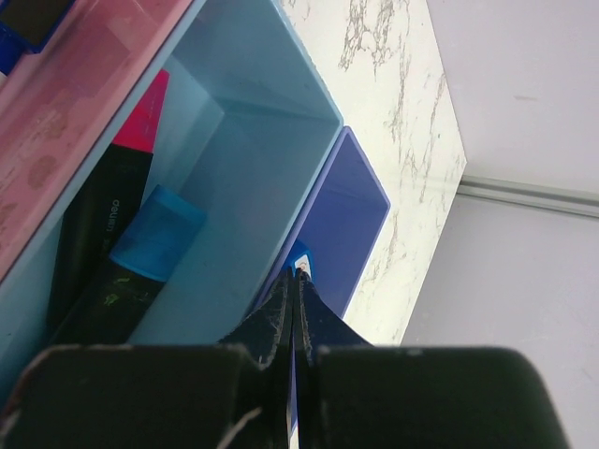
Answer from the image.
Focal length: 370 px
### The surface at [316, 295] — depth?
about 0.110 meters

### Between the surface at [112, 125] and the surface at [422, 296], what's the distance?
about 0.583 meters

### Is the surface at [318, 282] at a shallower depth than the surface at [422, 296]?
yes

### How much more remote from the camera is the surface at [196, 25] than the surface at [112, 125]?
about 0.047 meters

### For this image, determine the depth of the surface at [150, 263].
about 0.139 meters

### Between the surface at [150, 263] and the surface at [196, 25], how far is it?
about 0.088 meters

